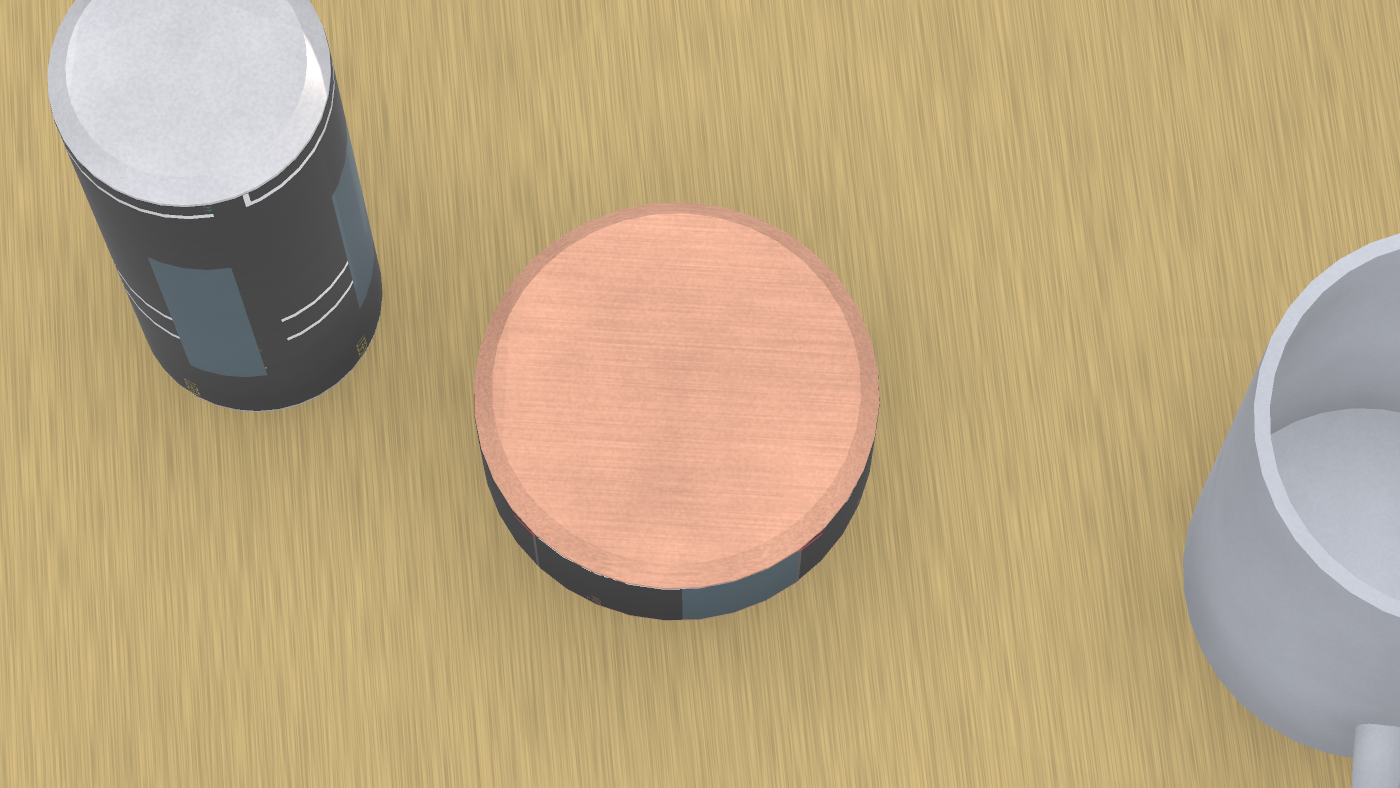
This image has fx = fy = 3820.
Estimate the true distance between the can near column 676, row 410 and point column 420, row 749. No need to be exact. Reply in plain English. Answer: It comes to 9cm.
Between point column 129, row 245 and point column 811, row 566, what's the distance? No need to be exact. Reply in plain English. Answer: roughly 17cm
need distance point column 864, row 453 to point column 621, row 415
No need to be exact. Reply in plain English. Answer: I get 5cm.
Distance of the can near column 676, row 410 from the lens? No need to be exact. Reply in plain English. Answer: I'd say 79cm.
